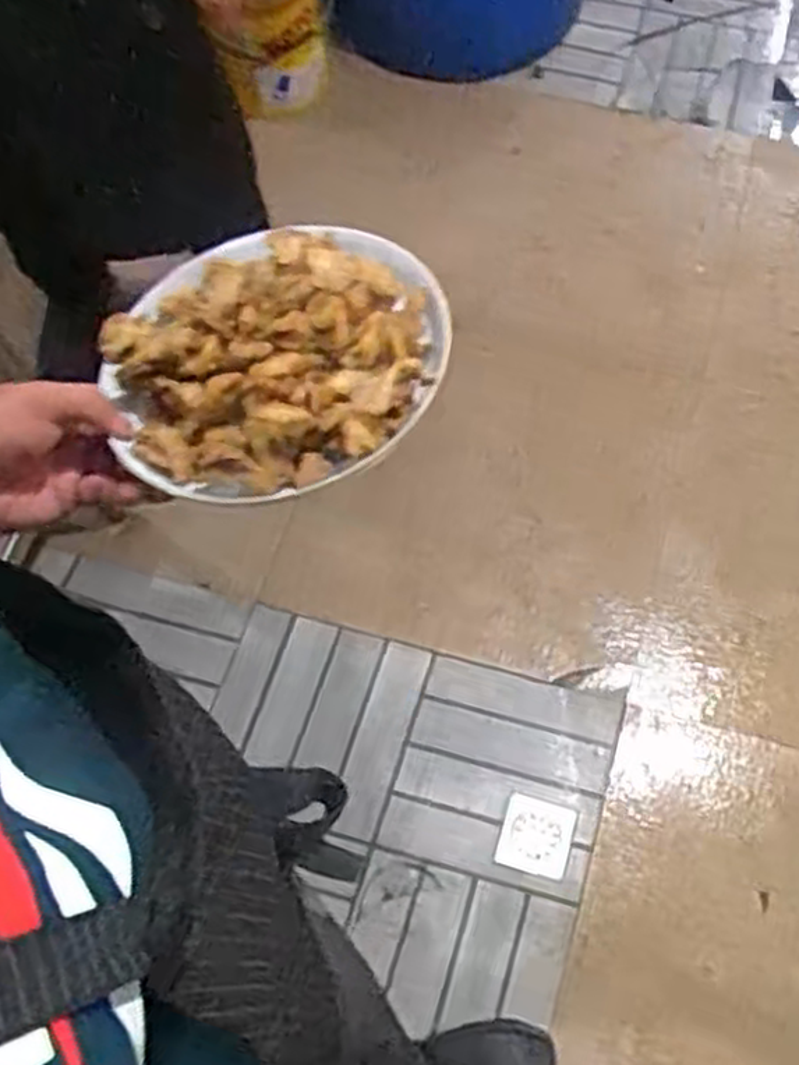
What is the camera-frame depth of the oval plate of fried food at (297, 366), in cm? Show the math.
Edge pixels: (100, 368), (447, 368)
Actual size across the view ~ 21.8 cm
Apparent size = 447 - 100 = 347 px
Focal length ~ 990 px
Distance = focal length * actual size / apparent size = 990 * 21.8 / 347 = 62.2 cm
